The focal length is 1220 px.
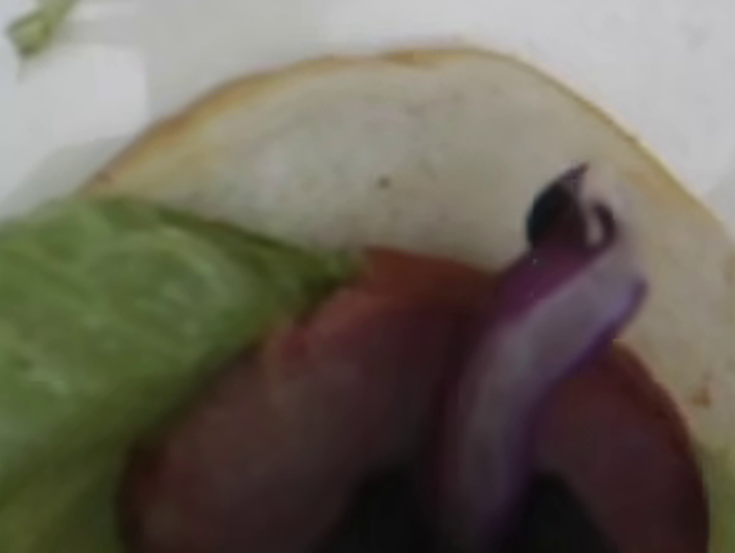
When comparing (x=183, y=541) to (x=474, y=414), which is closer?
(x=474, y=414)

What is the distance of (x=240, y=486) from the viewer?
0.408ft

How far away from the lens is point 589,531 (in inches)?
3.97

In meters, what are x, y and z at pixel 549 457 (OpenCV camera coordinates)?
(0.019, 0.019, 0.124)

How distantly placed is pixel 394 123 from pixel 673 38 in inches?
1.50

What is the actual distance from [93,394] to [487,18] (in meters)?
0.06

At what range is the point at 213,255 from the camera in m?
0.12

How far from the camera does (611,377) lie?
12.3 centimetres

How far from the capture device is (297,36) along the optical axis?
5.48 inches

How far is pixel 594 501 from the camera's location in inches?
4.96

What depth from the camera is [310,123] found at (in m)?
0.13

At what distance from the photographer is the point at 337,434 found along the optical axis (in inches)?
4.84

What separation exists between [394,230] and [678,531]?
0.04 meters

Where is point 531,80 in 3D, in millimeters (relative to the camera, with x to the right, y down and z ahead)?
(18, -21, 131)

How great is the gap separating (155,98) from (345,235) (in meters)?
0.03

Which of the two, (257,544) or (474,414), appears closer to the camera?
(474,414)

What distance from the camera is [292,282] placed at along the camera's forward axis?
0.12 metres

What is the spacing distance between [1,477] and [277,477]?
0.03m

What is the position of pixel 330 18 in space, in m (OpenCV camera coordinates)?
(-0.004, -0.029, 0.139)

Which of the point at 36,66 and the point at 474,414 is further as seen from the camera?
the point at 36,66
